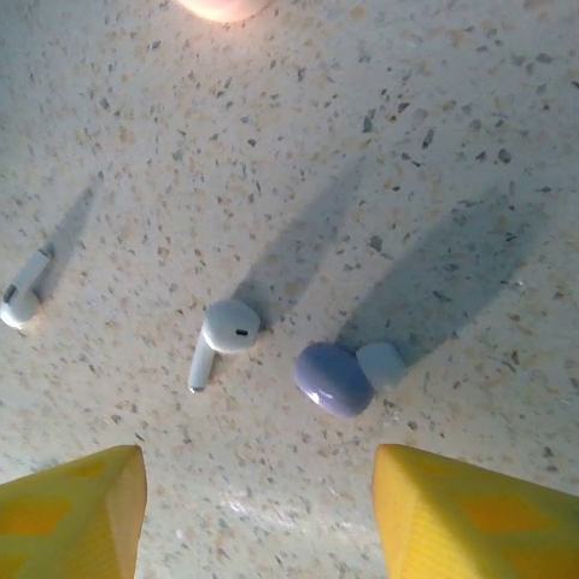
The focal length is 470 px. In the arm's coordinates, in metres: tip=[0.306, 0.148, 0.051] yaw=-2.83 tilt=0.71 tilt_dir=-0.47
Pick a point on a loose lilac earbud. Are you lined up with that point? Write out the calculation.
Loose lilac earbud: at (332, 379)
Going straight down, the gripper lands at: (338, 422)
Error right in the picture ≈ 0.005 m
Error up in the picture ≈ 0.014 m
Picture right, in the arm's axes = (cos(yaw), sin(yaw)) = (cos(-2.83), sin(-2.83)) = (-0.952, -0.307)
Picture up, in the arm's axes = (-sin(yaw), cos(yaw)) = (0.307, -0.952)
Move = error right * picture right + error up * picture up = 0.005 * (-0.952, -0.307) + 0.014 * (0.307, -0.952) = (0.000, -0.015) m
Goal = tip + move = (0.306, 0.148) + (0.000, -0.015) = (0.306, 0.133) m
Length of the move = sqrt(0.000^2 + (-0.015)^2) = 0.015 m
Lined up (within 0.02 m)? 0.015 < 0.02, so yes
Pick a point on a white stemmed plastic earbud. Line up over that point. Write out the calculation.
White stemmed plastic earbud: at (222, 335)
Going straight down, the gripper lands at: (338, 422)
Error right in the picture ≈ -0.029 m
Error up in the picture ≈ 0.024 m
Picture right, in the arm's axes = (cos(yaw), sin(yaw)) = (cos(-2.83), sin(-2.83)) = (-0.952, -0.307)
Picture up, in the arm's axes = (-sin(yaw), cos(yaw)) = (0.307, -0.952)
Move = error right * picture right + error up * picture up = -0.029 * (-0.952, -0.307) + 0.024 * (0.307, -0.952) = (0.035, -0.014) m
Goal = tip + move = (0.306, 0.148) + (0.035, -0.014) = (0.341, 0.134) m
Length of the move = sqrt(0.035^2 + (-0.014)^2) = 0.038 m
Lined up to begin with (within 0.02 m)? 0.038 >= 0.02, so no
